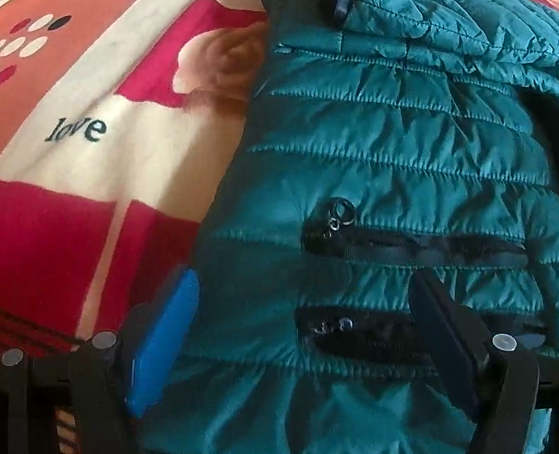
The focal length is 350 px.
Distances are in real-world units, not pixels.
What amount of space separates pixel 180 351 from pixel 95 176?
0.359 feet

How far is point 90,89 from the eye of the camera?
20.5cm

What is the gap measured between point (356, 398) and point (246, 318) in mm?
45

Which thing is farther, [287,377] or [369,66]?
[369,66]

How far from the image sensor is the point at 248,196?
140 millimetres

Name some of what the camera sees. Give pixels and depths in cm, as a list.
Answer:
- green quilted jacket (408, 134): 15.7 cm

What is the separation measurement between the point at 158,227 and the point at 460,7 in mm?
229

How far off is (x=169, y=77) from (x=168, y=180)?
0.292 ft

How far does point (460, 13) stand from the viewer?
6.68 inches

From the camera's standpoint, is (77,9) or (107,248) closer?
(107,248)

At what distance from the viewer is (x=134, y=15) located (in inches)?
10.25

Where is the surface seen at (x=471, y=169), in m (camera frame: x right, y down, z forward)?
(0.093, -0.027, 0.149)

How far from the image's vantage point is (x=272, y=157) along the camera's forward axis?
0.15 metres

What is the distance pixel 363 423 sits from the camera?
94 millimetres

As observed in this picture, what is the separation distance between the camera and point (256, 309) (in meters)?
0.12

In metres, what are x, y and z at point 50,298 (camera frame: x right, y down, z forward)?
(-0.107, 0.036, 0.135)

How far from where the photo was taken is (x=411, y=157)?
151 millimetres

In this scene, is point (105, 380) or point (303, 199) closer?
point (105, 380)
